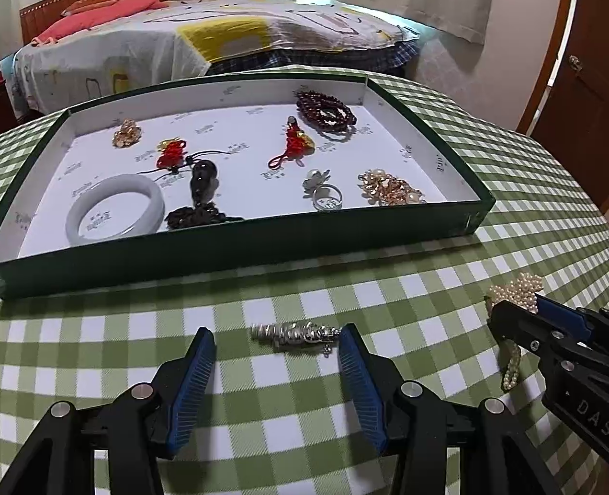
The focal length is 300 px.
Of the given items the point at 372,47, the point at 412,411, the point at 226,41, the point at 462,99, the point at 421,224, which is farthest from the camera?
the point at 462,99

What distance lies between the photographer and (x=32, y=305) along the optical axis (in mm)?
112

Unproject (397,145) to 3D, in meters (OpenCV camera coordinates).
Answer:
(0.088, -0.095, 0.255)

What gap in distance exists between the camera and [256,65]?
528 mm

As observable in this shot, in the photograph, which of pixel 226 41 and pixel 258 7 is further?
pixel 258 7

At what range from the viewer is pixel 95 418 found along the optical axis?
0.058 m

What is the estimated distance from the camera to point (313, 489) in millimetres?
86

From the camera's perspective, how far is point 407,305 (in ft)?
0.487

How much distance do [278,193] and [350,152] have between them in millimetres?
85

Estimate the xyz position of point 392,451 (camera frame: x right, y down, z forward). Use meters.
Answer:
(0.025, 0.054, 0.062)

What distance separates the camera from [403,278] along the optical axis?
15.9 centimetres

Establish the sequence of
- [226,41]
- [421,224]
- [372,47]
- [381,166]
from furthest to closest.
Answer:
1. [372,47]
2. [226,41]
3. [381,166]
4. [421,224]

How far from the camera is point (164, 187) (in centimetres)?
18.2

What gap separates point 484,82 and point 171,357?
179.1 cm

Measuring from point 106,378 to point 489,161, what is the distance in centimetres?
39.6

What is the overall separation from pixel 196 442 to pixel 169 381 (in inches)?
1.57

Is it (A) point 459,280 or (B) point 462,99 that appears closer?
(A) point 459,280

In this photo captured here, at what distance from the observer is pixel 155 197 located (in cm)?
16.4

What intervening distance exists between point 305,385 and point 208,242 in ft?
0.248

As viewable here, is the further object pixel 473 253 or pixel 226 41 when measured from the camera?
pixel 226 41

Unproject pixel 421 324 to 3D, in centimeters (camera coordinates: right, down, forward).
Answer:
(6.2, 3.9, 14.2)

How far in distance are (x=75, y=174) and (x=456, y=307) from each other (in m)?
0.295

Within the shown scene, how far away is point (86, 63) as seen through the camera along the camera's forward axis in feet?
1.663
